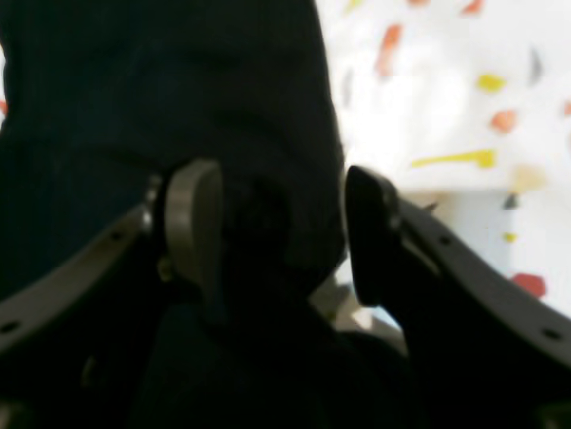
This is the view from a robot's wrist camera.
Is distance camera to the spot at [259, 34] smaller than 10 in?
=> yep
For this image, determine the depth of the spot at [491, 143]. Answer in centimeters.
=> From where the picture was taken, the spot at [491, 143] is about 11.9 cm away.
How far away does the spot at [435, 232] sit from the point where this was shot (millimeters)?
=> Looking through the camera, the spot at [435, 232] is about 80 mm away.
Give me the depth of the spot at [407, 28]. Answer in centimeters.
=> The spot at [407, 28] is at a depth of 12.1 cm.
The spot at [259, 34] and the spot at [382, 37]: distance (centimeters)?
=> The real-world distance between the spot at [259, 34] and the spot at [382, 37] is approximately 4.7 cm.
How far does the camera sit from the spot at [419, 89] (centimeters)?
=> The distance from the camera to the spot at [419, 89] is 12.3 cm.
